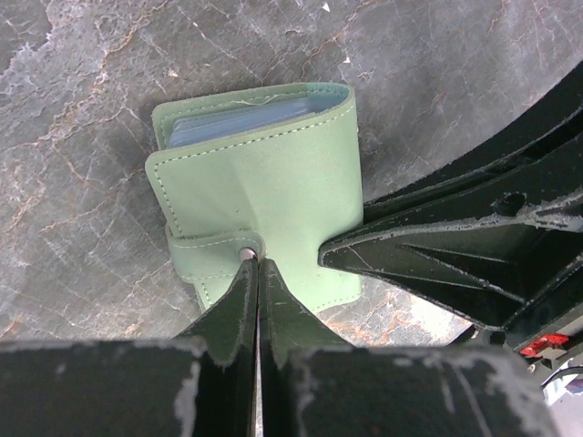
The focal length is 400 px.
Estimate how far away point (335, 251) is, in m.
0.166
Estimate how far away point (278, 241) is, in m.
0.159
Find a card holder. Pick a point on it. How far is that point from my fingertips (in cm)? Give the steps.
Where the fingertips would meet: pixel (258, 269), depth ~ 14.9 cm
Card holder: pixel (253, 166), depth ~ 13.5 cm
Forward = object depth - fingertip depth = 13.5 - 14.9 = -1.4 cm
Right of the fingertips ~ -0.2 cm
Down from the fingertips ~ -3.7 cm
Distance = sqrt(forward**2 + right**2 + down**2) = sqrt((-1.4)**2 + (-0.2)**2 + (-3.7)**2) = 4.0 cm
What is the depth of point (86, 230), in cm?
15.4
